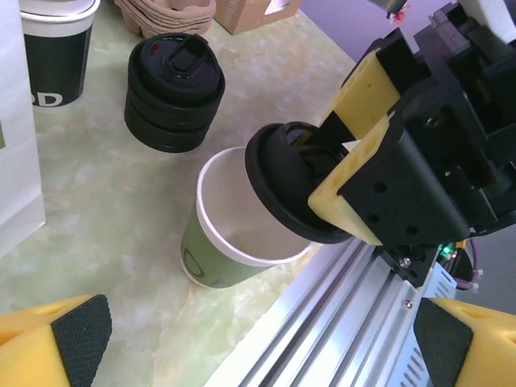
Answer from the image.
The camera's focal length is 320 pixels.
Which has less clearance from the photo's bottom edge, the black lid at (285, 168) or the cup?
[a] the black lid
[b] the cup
a
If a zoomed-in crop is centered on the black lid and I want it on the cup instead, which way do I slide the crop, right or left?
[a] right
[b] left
b
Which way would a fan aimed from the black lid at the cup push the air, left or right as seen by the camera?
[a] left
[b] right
a
